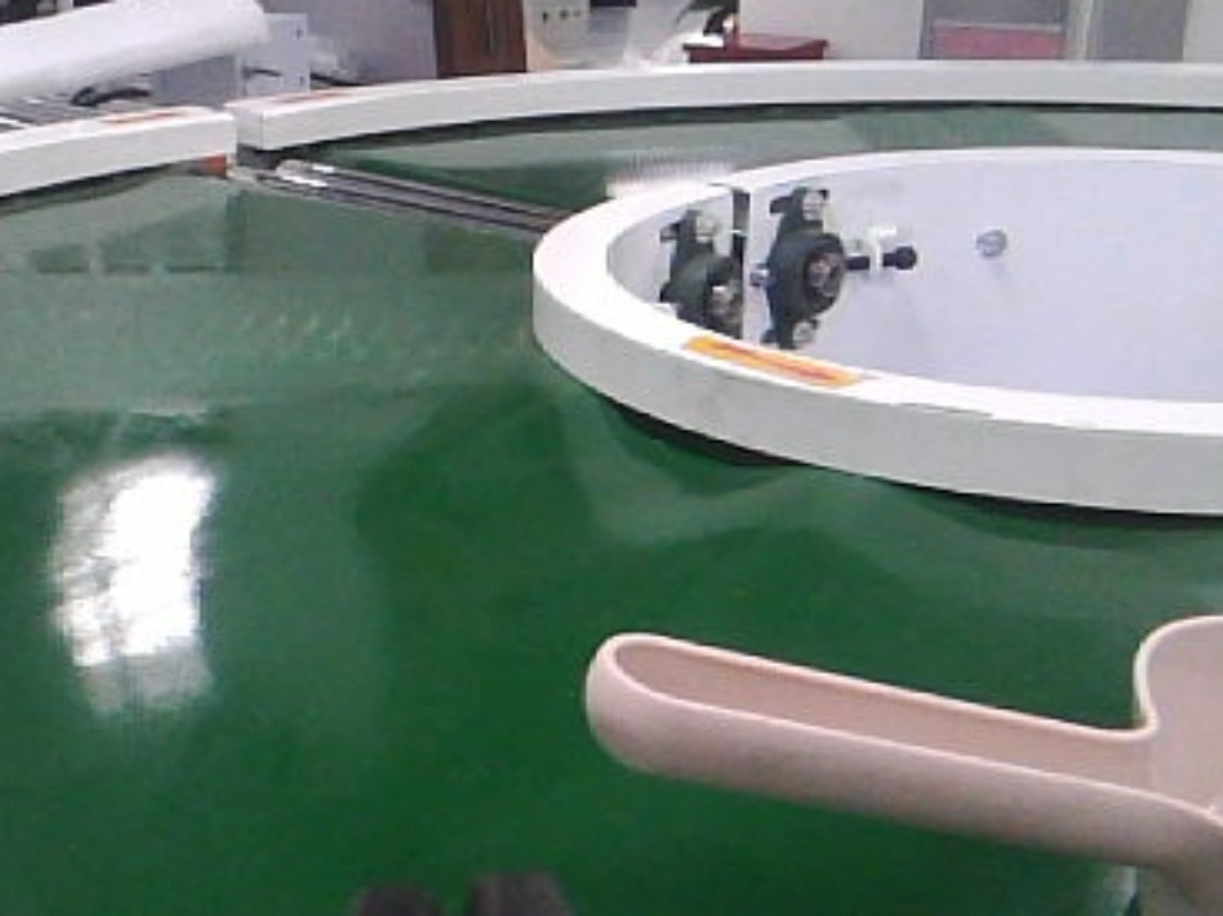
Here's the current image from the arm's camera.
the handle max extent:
12.1 centimeters
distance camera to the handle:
30.6 centimeters
